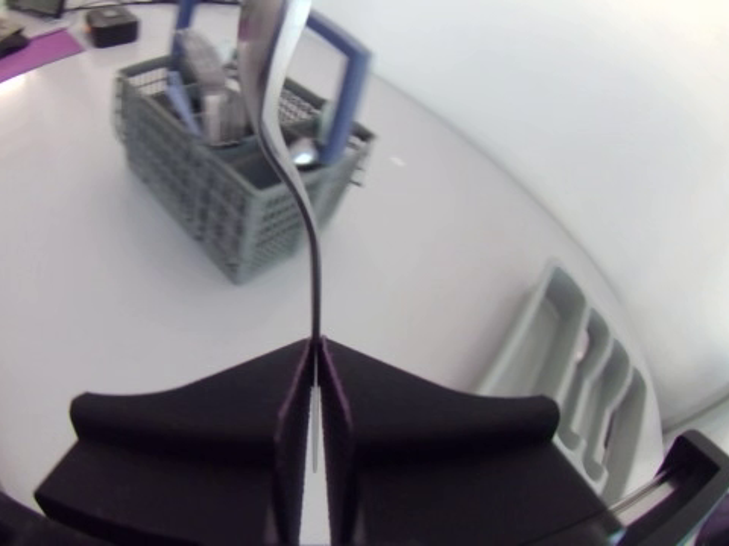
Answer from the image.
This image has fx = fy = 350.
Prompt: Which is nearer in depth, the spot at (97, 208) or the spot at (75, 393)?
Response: When the spot at (97, 208) and the spot at (75, 393) are compared by distance to the camera, the closer is the spot at (75, 393).

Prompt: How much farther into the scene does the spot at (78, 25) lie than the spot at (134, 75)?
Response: Seen from the camera, the spot at (78, 25) lies further off than the spot at (134, 75) by about 20.5 cm.

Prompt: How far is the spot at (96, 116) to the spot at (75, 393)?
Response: The spot at (75, 393) lies at a distance from the spot at (96, 116) of about 37.1 cm.

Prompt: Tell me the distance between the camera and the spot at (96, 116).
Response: Measured from the camera, the spot at (96, 116) is 32.6 cm away.

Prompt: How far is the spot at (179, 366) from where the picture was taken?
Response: The spot at (179, 366) sits 23.1 cm from the camera.

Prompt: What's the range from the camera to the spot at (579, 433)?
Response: From the lens, the spot at (579, 433) is about 34.7 cm away.

